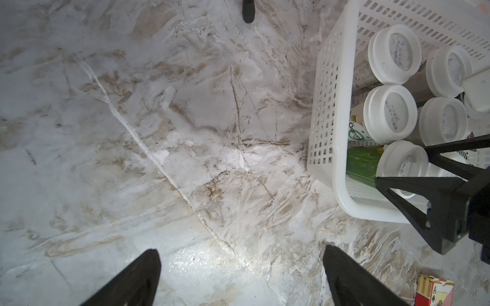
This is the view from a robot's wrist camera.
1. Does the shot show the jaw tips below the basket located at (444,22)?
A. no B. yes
B
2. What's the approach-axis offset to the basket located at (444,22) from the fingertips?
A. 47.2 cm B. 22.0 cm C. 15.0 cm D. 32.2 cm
B
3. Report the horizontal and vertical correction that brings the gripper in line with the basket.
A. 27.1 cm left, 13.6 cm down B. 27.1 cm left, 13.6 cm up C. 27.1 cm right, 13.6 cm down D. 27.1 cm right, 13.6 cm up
D
